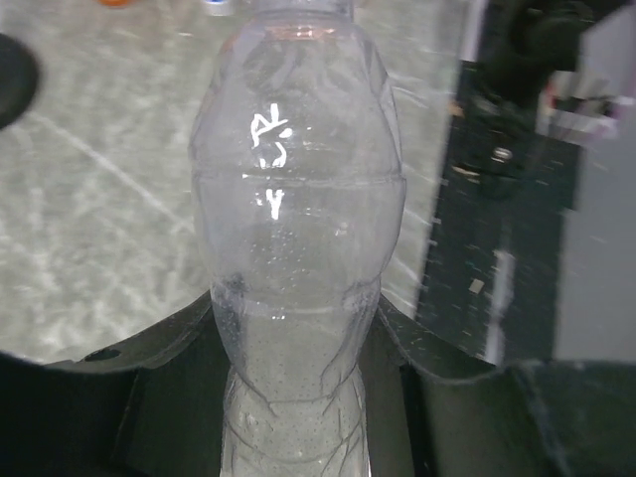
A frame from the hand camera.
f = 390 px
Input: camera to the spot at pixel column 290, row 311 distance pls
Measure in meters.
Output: About 0.085 meters
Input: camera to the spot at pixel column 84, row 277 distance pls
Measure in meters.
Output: About 0.335 meters
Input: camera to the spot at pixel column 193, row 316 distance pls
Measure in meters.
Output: About 0.102 meters
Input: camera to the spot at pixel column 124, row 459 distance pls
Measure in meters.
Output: About 0.062 meters
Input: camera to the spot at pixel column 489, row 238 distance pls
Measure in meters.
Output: About 0.341 meters
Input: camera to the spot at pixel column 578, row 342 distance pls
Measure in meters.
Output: About 0.319 meters
